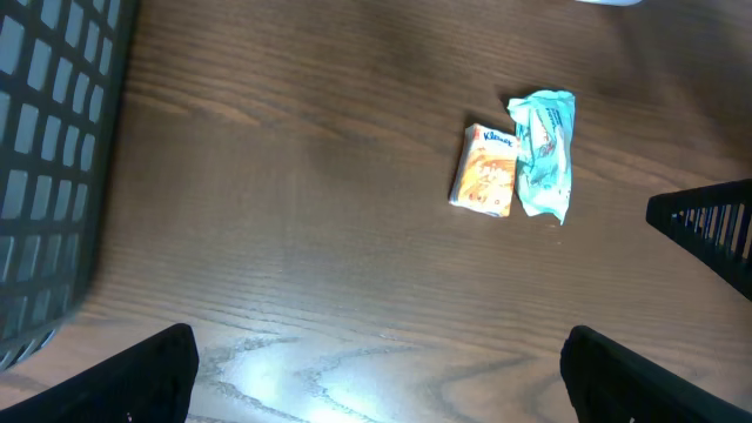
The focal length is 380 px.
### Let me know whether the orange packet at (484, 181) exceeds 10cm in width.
No.

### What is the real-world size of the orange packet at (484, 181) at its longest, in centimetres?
7.3cm.

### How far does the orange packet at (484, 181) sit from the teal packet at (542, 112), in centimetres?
8.2cm.

